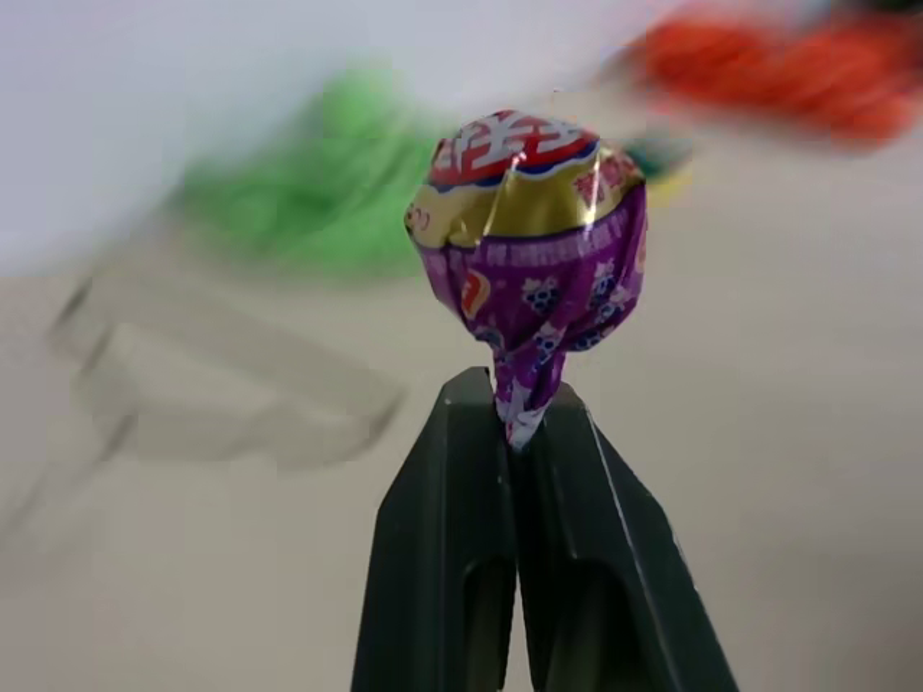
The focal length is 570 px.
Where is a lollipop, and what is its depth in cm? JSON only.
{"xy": [527, 216], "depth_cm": 6.6}
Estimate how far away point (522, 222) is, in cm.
6.6
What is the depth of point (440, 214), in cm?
7.3
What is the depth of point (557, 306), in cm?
6.7
